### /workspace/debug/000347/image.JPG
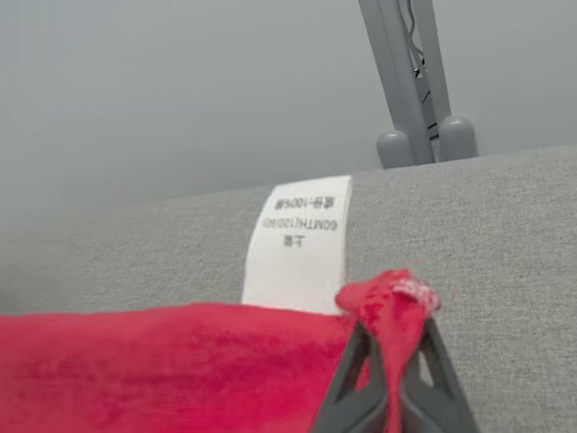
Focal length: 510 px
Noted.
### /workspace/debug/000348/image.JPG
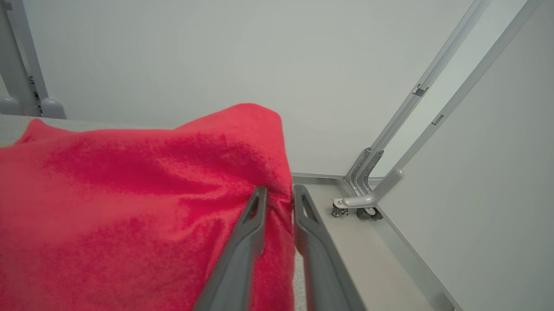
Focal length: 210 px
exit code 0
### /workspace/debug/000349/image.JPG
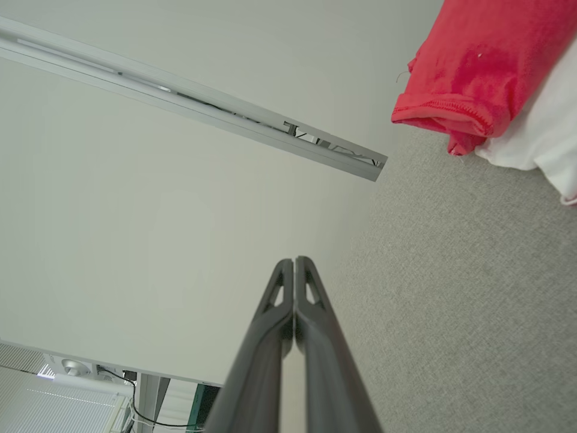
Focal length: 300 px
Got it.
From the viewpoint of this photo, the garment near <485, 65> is 17.3 cm away.
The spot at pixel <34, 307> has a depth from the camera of 91.2 cm.
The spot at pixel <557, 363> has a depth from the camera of 13.3 cm.
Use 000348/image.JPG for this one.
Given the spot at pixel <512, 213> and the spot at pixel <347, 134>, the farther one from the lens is the spot at pixel <347, 134>.
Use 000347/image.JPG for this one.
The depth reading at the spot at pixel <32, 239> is 39.2 cm.
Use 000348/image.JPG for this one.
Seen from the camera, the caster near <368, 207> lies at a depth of 80.7 cm.
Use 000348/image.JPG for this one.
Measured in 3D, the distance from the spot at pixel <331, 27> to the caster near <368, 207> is 60.9 cm.
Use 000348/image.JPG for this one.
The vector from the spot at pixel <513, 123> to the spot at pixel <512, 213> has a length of 20.5 cm.
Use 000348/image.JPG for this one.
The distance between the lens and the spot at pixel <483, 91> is 52.0 cm.
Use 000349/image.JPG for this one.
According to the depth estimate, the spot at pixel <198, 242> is 82.8 cm from the camera.
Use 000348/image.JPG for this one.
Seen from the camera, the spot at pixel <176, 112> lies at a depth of 55.7 cm.
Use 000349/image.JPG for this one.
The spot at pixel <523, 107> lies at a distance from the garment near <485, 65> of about 3.2 cm.
